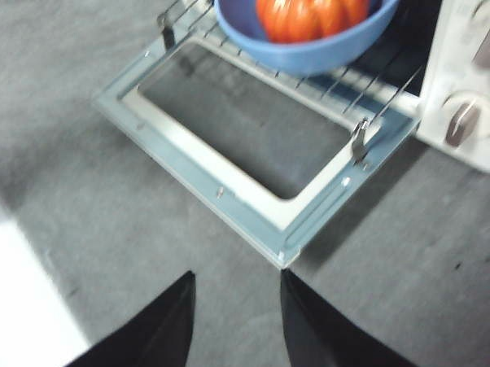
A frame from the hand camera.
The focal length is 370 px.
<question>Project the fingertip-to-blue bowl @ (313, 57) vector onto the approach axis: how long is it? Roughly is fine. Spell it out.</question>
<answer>Sixteen centimetres.</answer>
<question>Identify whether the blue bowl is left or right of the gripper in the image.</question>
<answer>Right.</answer>
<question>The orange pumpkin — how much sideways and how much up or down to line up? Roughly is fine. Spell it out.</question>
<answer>Four centimetres to the right / nine centimetres up.</answer>
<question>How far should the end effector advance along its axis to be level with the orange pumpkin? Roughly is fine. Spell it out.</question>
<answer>Twenty centimetres.</answer>
